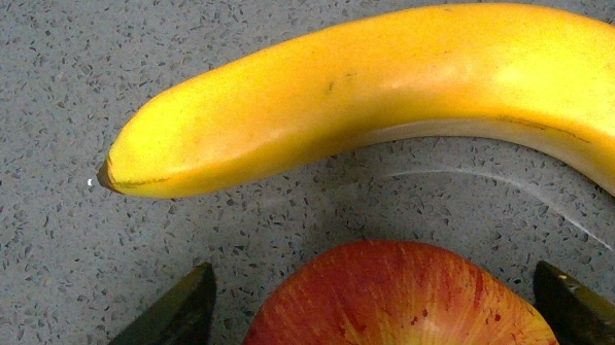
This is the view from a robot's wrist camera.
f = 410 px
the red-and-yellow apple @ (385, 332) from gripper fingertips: 3.3 cm
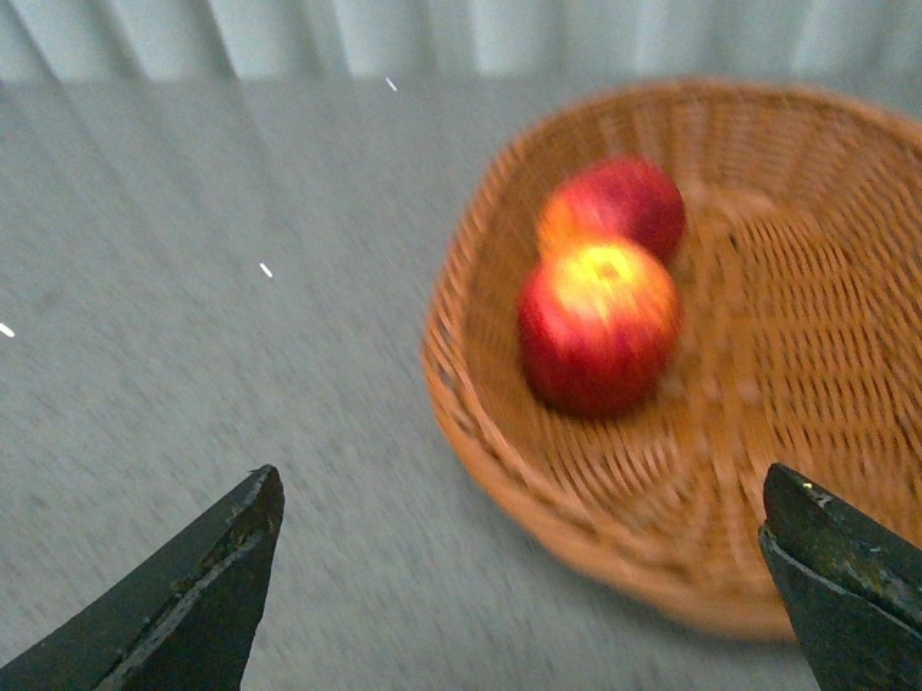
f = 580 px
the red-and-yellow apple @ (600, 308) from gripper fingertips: 12.6 cm
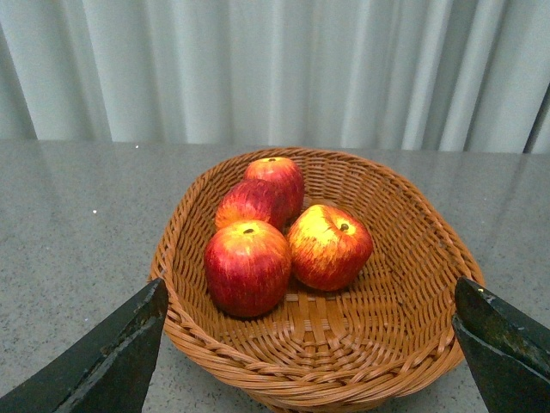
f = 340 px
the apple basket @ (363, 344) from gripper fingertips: 16.9 cm
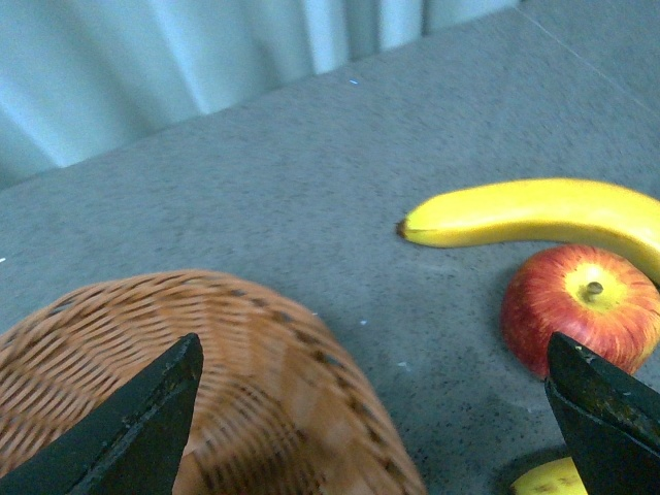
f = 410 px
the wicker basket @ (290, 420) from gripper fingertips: 14.0 cm
